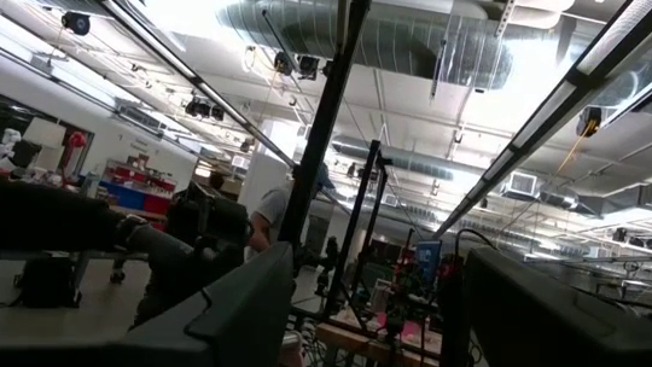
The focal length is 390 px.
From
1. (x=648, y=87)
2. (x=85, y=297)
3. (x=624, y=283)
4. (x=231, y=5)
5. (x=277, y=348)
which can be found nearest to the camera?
(x=277, y=348)

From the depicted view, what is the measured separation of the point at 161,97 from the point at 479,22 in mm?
4774

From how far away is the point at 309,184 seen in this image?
79.5 cm

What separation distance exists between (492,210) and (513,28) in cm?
376.4

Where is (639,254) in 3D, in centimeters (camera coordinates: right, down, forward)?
(436.6, 98.3, 520.1)

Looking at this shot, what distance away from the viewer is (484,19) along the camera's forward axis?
2.283m

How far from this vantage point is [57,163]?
3684 millimetres

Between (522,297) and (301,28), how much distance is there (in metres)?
3.039

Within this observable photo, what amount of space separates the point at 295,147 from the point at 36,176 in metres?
3.187

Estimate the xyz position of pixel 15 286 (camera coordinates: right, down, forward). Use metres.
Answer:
(-2.859, 0.954, 3.713)

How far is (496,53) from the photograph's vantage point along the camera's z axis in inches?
96.28

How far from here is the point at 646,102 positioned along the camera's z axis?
2422 mm

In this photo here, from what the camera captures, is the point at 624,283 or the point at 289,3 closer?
the point at 289,3

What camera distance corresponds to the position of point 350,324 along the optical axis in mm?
2106

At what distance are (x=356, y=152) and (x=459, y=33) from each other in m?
3.390

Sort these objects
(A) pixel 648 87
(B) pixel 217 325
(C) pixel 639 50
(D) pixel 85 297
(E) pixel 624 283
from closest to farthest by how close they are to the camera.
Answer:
(B) pixel 217 325 < (C) pixel 639 50 < (A) pixel 648 87 < (D) pixel 85 297 < (E) pixel 624 283

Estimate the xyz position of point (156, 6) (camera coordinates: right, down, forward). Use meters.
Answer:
(-1.343, -1.404, 3.197)

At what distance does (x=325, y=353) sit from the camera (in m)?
1.908

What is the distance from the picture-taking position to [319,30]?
2.834 m

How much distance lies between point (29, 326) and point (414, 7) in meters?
3.632

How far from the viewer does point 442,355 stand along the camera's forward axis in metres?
0.707

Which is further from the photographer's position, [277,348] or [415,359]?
[415,359]

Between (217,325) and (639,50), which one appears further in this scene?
(639,50)
